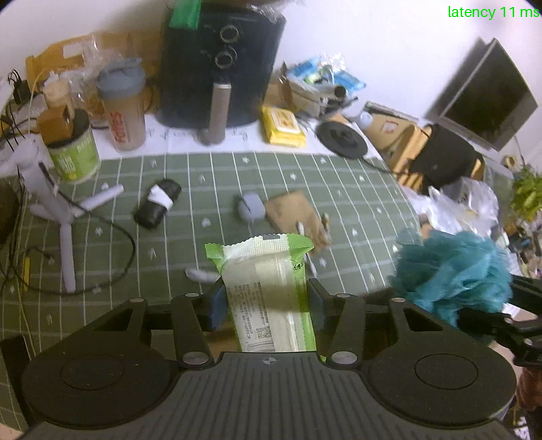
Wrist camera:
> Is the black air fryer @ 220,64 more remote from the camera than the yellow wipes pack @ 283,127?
no
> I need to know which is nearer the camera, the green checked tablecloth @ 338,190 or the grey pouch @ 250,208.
grey pouch
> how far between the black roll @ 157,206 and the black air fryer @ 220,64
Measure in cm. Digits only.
28.1
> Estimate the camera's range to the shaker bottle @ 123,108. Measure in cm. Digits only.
35.4
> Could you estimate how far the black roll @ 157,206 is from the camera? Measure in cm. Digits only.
38.5
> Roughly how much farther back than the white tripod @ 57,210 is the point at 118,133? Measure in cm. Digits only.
10.9
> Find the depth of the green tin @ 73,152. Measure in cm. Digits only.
32.9
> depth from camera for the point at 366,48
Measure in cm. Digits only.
72.4
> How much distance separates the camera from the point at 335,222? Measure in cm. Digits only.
50.1
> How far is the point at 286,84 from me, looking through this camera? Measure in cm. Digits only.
55.5
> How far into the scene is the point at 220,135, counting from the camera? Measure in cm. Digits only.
47.7
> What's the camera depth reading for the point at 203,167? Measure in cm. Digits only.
48.8
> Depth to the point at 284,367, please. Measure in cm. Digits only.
5.9
